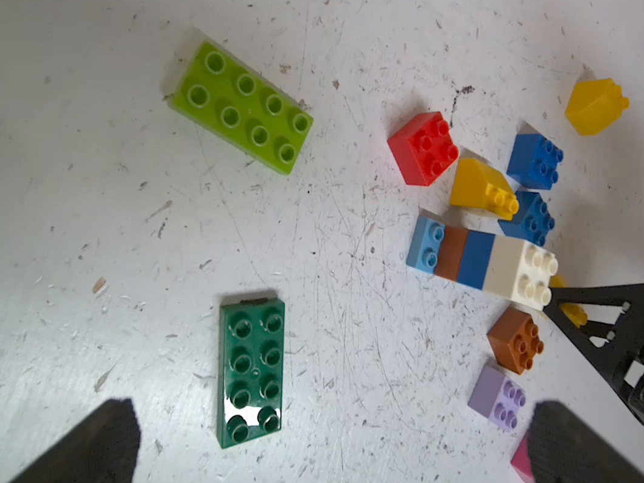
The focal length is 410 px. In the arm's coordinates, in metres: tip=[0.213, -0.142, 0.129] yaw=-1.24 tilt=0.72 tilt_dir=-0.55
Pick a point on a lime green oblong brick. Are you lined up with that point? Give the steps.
Lime green oblong brick: at (242, 105)
Going straight down, the gripper lands at: (193, 298)
Gap right in the image ≈ 0.021 m
Gap up in the image ≈ 0.086 m
Image right, in the arm's axes = (cos(yaw), sin(yaw)) = (cos(-1.24), sin(-1.24)) = (0.325, -0.946)
Image up, in the arm's axes = (-sin(yaw), cos(yaw)) = (0.946, 0.325)
Move = gap right * image right + gap up * image up = 0.021 * (0.325, -0.946) + 0.086 * (0.946, 0.325) = (0.088, 0.008) m
New position = tip + move = (0.213, -0.142) + (0.088, 0.008) = (0.301, -0.134) m
Distance to move = sqrt(0.088^2 + 0.008^2) = 0.088 m
Lined up (within 0.02 m)? 0.088 >= 0.02, so no
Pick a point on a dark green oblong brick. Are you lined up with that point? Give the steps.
Dark green oblong brick: at (251, 373)
Going straight down, the gripper lands at: (193, 298)
Gap right in the image ≈ 0.026 m
Gap up in the image ≈ -0.036 m
Image right, in the arm's axes = (cos(yaw), sin(yaw)) = (cos(-1.24), sin(-1.24)) = (0.325, -0.946)
Image up, in the arm's axes = (-sin(yaw), cos(yaw)) = (0.946, 0.325)
Move = gap right * image right + gap up * image up = 0.026 * (0.325, -0.946) + (-0.036) * (0.946, 0.325) = (-0.026, -0.036) m
New position = tip + move = (0.213, -0.142) + (-0.026, -0.036) = (0.187, -0.178) m
Distance to move = sqrt((-0.026)^2 + (-0.036)^2) = 0.044 m
Lined up (within 0.02 m)? 0.044 >= 0.02, so no
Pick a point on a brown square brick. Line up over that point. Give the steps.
Brown square brick: at (516, 339)
Going straight down, the gripper lands at: (193, 298)
Gap right in the image ≈ 0.225 m
Gap up in the image ≈ -0.058 m
Image right, in the arm's axes = (cos(yaw), sin(yaw)) = (cos(-1.24), sin(-1.24)) = (0.325, -0.946)
Image up, in the arm's axes = (-sin(yaw), cos(yaw)) = (0.946, 0.325)
Move = gap right * image right + gap up * image up = 0.225 * (0.325, -0.946) + (-0.058) * (0.946, 0.325) = (0.018, -0.232) m
New position = tip + move = (0.213, -0.142) + (0.018, -0.232) = (0.231, -0.374) m
Distance to move = sqrt(0.018^2 + (-0.232)^2) = 0.233 m
Already lined up (within 0.02 m)? 0.233 >= 0.02, so no
